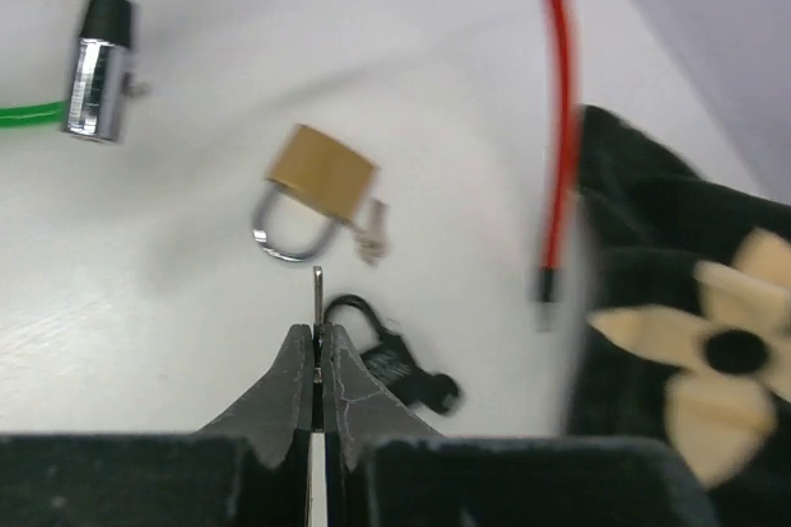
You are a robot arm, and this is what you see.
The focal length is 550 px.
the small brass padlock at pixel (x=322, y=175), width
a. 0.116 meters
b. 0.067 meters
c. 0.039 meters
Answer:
b.
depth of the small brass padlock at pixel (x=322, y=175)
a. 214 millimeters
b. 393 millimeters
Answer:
b.
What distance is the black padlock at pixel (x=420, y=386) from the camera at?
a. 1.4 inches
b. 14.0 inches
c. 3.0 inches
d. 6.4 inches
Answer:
b.
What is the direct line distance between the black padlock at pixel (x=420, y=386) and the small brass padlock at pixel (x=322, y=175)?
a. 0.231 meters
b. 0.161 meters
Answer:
b.
